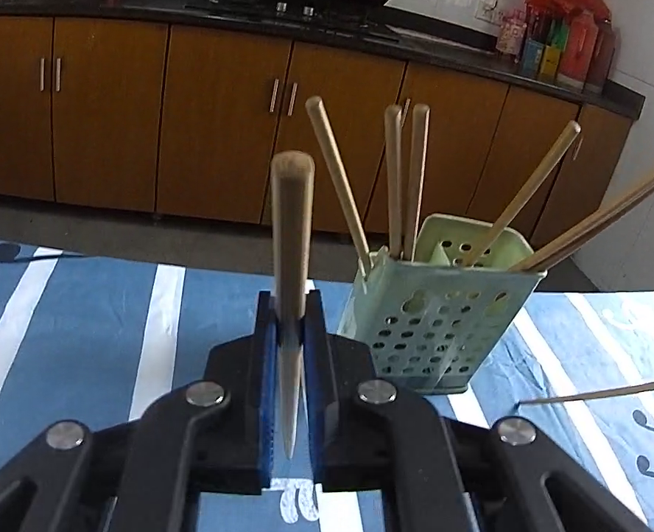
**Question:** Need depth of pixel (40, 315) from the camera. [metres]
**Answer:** approx. 0.34 m

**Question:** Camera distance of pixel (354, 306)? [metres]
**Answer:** approx. 0.35 m

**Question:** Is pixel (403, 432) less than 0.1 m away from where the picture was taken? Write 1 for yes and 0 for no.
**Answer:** 1

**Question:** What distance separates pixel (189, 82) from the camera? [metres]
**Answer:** approx. 1.26 m

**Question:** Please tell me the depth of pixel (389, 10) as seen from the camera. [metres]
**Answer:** approx. 1.74 m

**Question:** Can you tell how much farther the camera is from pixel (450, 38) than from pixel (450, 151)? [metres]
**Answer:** approx. 0.28 m

